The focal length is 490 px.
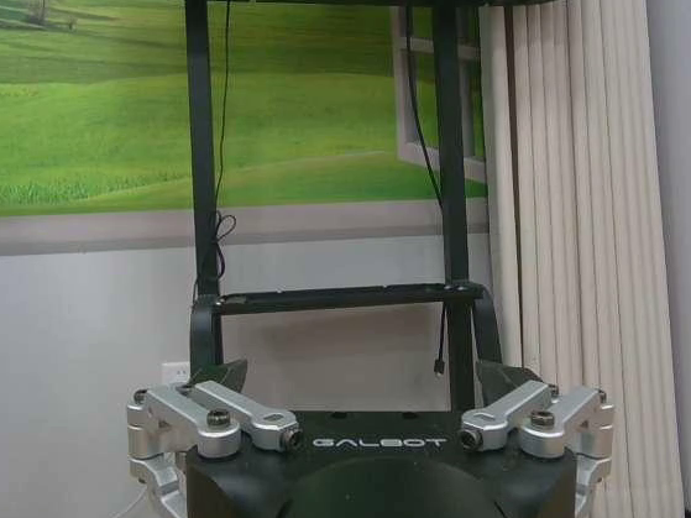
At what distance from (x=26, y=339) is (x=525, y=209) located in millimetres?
1099

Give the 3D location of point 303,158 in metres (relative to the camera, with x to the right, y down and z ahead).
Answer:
(-0.096, -0.226, 1.089)

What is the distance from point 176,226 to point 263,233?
0.19m

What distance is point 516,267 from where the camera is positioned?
3.357 ft

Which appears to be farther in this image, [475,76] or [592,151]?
[475,76]

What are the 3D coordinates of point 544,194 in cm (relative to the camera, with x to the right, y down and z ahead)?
(41.6, -13.5, 101.6)

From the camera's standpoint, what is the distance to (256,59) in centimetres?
107.3

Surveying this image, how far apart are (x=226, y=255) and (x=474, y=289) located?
539mm

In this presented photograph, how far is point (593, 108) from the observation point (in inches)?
40.33

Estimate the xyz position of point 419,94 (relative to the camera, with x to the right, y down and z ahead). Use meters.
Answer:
(0.170, -0.381, 1.117)

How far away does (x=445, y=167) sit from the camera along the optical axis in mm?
1031

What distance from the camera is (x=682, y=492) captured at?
105.2 centimetres

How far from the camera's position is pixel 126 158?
1.04 metres

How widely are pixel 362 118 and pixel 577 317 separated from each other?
64.1 centimetres

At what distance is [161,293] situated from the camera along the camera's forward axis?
3.461 ft

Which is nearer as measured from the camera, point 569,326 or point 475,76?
point 569,326

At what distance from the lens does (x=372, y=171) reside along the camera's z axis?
110.8 cm

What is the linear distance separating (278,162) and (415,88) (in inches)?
14.21

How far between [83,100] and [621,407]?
132.1 centimetres

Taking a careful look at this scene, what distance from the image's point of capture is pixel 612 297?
1032 millimetres
